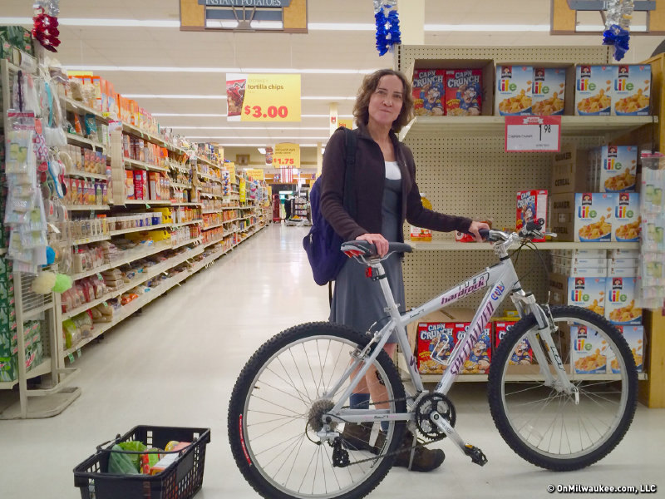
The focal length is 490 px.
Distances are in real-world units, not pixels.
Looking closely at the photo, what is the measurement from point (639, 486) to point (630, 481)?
43mm

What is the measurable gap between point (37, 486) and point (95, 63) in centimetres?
942

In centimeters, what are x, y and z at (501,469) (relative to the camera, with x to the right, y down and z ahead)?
(72, 93, 206)

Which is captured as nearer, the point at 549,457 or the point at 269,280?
the point at 549,457

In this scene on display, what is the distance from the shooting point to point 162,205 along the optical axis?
6488mm

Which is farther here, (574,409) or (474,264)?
(474,264)

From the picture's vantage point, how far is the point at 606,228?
2699 mm

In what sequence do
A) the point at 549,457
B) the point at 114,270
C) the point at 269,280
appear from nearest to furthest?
the point at 549,457 → the point at 114,270 → the point at 269,280

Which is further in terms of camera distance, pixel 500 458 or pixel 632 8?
pixel 632 8

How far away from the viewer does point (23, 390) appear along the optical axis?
266 cm

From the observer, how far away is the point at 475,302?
324cm

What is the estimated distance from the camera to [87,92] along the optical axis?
3.93 metres

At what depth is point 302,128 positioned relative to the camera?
17531 millimetres

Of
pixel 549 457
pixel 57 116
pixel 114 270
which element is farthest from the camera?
pixel 114 270

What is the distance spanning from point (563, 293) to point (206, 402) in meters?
2.16

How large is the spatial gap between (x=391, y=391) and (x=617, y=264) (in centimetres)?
172

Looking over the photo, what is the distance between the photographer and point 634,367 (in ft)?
6.68

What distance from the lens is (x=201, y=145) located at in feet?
31.7

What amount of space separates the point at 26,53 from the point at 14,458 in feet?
7.09

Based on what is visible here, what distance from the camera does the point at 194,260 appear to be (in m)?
8.32

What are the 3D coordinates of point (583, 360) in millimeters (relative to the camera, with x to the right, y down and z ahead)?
(1375, 607, 2666)

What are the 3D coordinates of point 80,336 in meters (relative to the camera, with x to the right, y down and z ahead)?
(-1.86, 0.64, 3.59)

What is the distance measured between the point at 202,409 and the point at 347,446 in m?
1.09
